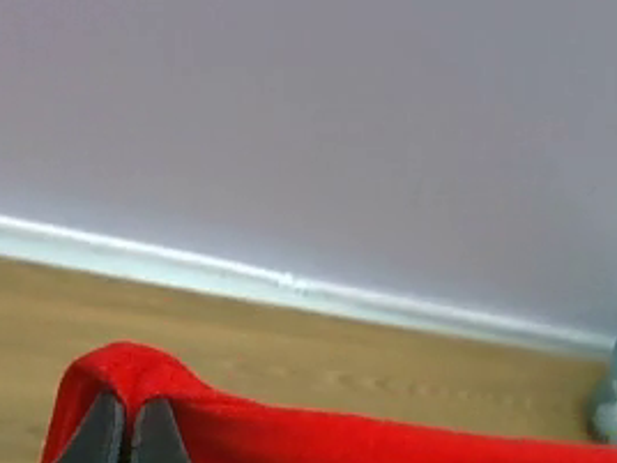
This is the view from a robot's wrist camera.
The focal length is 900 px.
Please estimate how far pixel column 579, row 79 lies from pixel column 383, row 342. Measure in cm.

About 26.6cm.

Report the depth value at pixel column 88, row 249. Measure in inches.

About 27.8in.

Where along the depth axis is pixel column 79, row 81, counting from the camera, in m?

About 0.592m.

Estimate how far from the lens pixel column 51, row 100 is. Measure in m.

About 0.601m.

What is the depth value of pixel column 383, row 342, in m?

About 0.787m.

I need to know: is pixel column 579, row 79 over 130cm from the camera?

No.

